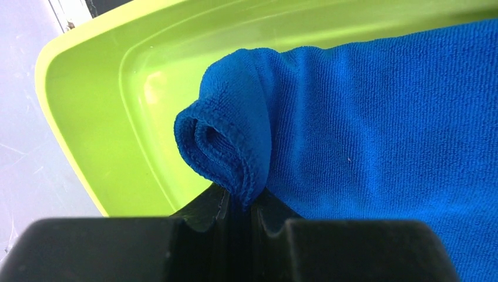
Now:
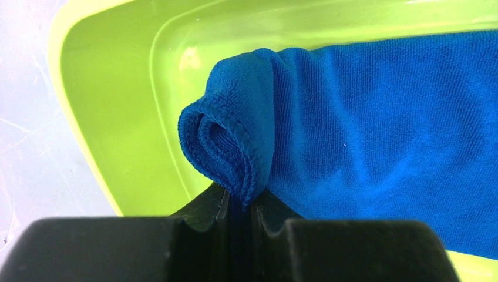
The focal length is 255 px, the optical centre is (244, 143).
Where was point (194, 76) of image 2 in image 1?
[156, 92]
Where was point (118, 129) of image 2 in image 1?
[97, 140]
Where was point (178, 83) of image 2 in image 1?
[145, 98]
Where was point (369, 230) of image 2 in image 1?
on the gripper
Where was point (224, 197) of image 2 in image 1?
on the gripper
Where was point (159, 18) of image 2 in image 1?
[121, 48]
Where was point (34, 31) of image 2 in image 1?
[25, 70]
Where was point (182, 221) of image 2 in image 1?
on the gripper
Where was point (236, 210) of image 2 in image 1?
on the gripper
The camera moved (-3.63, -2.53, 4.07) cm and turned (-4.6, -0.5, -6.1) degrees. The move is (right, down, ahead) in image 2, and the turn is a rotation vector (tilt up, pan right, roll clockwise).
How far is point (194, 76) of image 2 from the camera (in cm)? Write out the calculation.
Same point in image 1: (156, 92)
Lens distortion: small
Corrected for the turn = (156, 92) rotated by (4.6, 0.5, 6.1) degrees = (164, 61)
Disparity in x = 164 − 194 = -30 px
Pixels from centre = 164 − 244 = -80 px
Depth = (focal length × move right − pixels from centre × move ahead) / disparity = (255 × (-3.63) − (-80) × 4.07) / (-30) = (-925.65 − (-325.6)) / (-30) = -600.05 / (-30) = 20.0 cm
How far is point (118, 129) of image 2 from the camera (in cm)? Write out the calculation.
Same point in image 1: (97, 140)
Lens distortion: small
Corrected for the turn = (97, 140) rotated by (4.6, 0.5, 6.1) degrees = (101, 104)
Disparity in y = 104 − 129 = -25 px
Pixels from centre = 104 − 143 = -39 px
Depth = (focal length × move down − pixels from centre × move ahead) / disparity = (255 × (-2.53) − (-39) × 4.07) / (-25) = (-645.15 − (-158.73)) / (-25) = -486.42 / (-25) = 19.5 cm
